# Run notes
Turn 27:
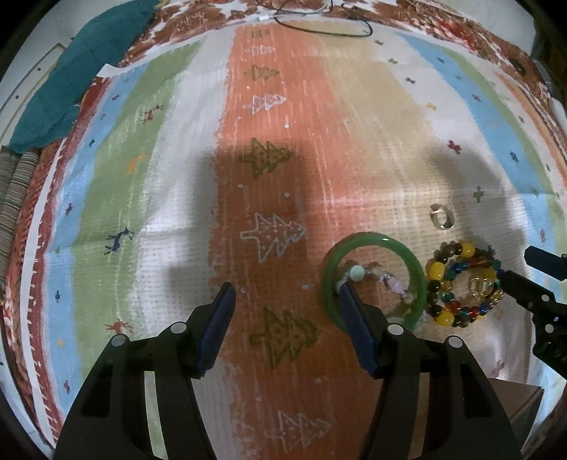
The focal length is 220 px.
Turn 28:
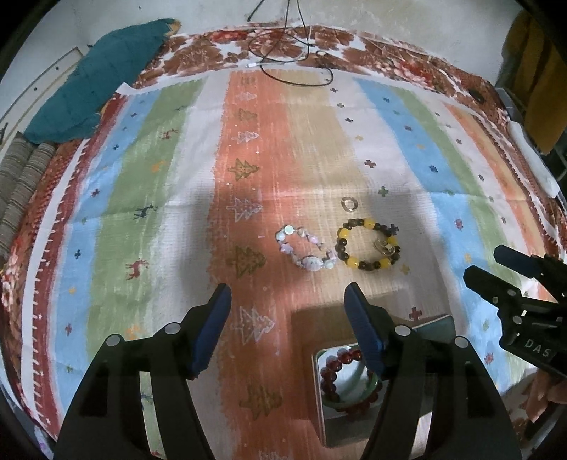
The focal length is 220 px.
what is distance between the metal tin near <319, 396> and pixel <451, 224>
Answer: 0.312m
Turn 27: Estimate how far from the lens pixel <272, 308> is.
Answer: 0.130m
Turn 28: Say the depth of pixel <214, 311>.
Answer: 0.091m
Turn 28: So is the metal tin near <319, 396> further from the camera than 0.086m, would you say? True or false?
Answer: true
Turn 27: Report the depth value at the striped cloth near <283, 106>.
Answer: 0.183m
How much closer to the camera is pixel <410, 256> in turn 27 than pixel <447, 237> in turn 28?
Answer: 0.128m
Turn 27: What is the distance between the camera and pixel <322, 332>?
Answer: 0.123m
